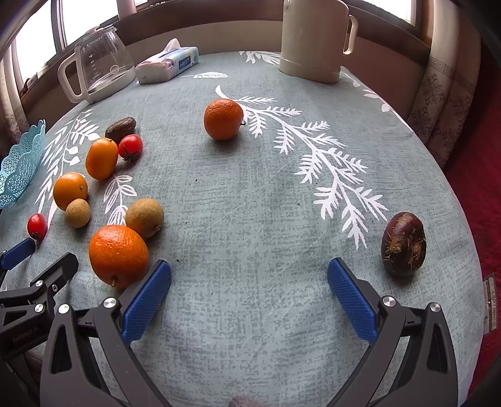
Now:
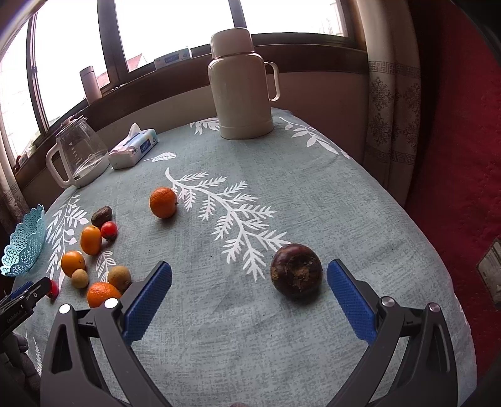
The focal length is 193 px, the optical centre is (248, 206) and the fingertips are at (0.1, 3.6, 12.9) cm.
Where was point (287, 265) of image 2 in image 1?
[410, 237]
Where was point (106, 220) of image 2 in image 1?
[128, 134]
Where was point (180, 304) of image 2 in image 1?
[254, 272]
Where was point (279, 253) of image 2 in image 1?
[397, 220]
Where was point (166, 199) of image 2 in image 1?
[233, 114]
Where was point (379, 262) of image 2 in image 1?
[453, 255]
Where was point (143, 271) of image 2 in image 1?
[184, 211]
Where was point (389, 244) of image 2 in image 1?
[460, 239]
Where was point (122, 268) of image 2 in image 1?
[153, 203]
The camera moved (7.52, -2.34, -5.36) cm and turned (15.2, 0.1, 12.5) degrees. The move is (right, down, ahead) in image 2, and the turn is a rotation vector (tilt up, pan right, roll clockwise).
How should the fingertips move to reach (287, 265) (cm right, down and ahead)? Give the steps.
Match in image 1: (410, 237)
Lens distortion: too large to triangulate
Depth by eye ≈ 13.6 cm
Right of the camera ≈ 2.8 cm
Down from the camera ≈ 4.3 cm
From the fingertips = (right, down, depth) − fingertips = (2.8, 4.3, 13.6) − (0.1, 3.6, 12.9) = (2.7, 0.7, 0.7) cm
Between the fingers? maybe
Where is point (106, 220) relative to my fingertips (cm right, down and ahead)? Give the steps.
Match in image 1: (128, 134)
Lens distortion: too large to triangulate
Depth by eye ≈ 24.8 cm
Right of the camera ≈ -22.9 cm
Down from the camera ≈ 2.3 cm
From the fingertips = (right, down, depth) − fingertips = (-22.9, 2.3, 24.8) − (0.1, 3.6, 12.9) = (-23.0, -1.3, 11.9) cm
Between the fingers? no
